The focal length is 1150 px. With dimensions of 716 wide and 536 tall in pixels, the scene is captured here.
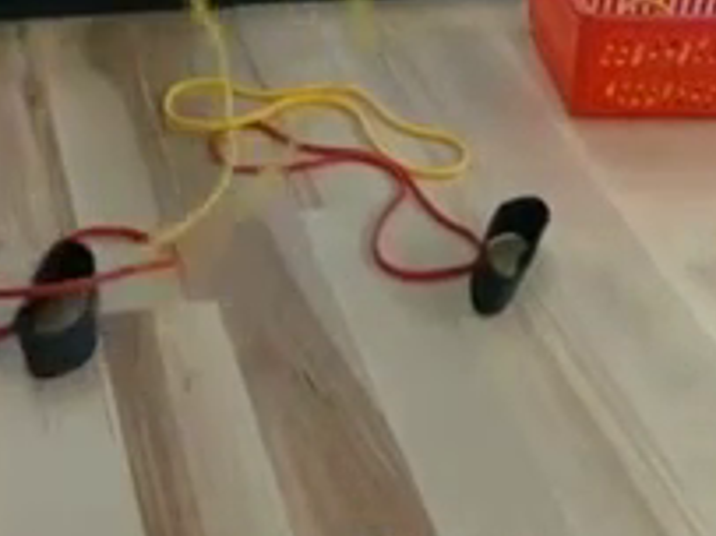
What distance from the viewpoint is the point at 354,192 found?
48.5cm

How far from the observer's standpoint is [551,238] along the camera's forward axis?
475 mm

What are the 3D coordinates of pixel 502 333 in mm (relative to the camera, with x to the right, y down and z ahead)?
(53, 25, 425)

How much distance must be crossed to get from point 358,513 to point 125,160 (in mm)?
205

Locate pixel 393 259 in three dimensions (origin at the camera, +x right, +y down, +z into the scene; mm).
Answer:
(13, -2, 452)

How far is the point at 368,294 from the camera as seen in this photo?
1.427 feet

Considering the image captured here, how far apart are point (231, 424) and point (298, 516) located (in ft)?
0.144

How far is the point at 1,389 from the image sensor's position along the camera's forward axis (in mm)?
375

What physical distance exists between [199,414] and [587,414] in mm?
133

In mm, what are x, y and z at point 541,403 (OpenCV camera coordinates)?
(63, 48, 399)

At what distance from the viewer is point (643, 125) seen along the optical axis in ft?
1.801

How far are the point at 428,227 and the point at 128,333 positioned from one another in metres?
0.134

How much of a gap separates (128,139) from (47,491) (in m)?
0.197

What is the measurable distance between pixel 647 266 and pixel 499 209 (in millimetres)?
68

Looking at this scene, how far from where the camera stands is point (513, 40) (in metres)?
0.600

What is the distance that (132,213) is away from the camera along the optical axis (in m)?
0.458

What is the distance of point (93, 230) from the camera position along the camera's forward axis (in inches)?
17.50

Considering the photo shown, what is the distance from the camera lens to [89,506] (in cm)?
34.2
